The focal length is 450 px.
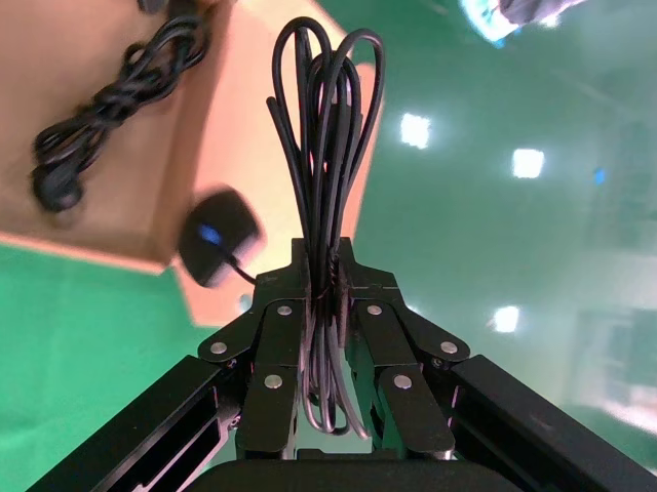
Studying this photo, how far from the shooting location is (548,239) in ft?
2.57

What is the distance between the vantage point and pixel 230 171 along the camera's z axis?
390 mm

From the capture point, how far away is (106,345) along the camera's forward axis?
0.37 meters

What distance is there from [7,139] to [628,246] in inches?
42.76

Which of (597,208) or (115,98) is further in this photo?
(597,208)

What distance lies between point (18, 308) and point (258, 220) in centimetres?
20.9

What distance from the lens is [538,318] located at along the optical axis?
0.78m

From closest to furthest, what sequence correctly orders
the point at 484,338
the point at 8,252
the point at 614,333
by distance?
the point at 8,252 → the point at 484,338 → the point at 614,333

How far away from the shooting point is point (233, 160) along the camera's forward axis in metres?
0.39

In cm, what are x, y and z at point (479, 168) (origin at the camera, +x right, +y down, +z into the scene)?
(21.5, -11.1, 65.9)

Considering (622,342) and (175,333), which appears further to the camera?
(622,342)

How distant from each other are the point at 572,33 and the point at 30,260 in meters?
0.87

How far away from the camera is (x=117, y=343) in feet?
1.22

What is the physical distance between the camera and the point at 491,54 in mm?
656

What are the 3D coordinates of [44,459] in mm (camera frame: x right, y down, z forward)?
(-231, 174, 343)

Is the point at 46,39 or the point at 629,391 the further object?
the point at 629,391

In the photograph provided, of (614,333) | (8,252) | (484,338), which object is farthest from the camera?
(614,333)

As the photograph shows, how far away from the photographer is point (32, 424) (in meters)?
0.34

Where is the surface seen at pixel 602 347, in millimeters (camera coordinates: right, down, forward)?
(548, 206, 935)

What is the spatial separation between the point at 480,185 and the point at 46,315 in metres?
0.57

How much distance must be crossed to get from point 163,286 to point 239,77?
19.7 centimetres

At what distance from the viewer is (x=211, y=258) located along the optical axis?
1.259 feet

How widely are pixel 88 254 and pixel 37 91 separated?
13.4 centimetres
